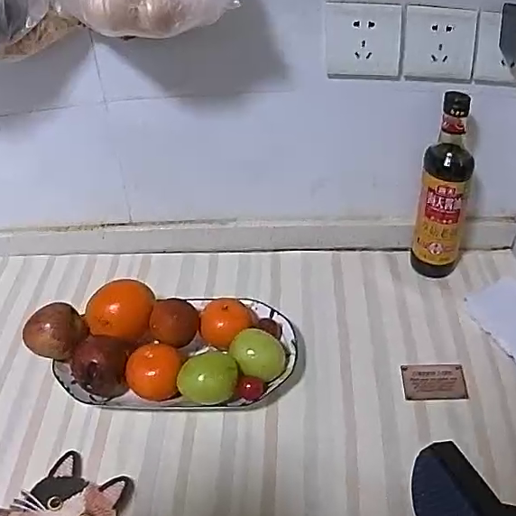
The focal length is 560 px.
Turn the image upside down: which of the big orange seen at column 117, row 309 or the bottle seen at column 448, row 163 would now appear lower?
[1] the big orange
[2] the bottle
[2] the bottle
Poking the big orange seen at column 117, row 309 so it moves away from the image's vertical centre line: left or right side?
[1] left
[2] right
[2] right
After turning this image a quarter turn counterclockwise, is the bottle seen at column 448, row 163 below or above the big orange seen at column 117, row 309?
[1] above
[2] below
[1] above
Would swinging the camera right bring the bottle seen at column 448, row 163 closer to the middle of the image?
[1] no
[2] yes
[2] yes
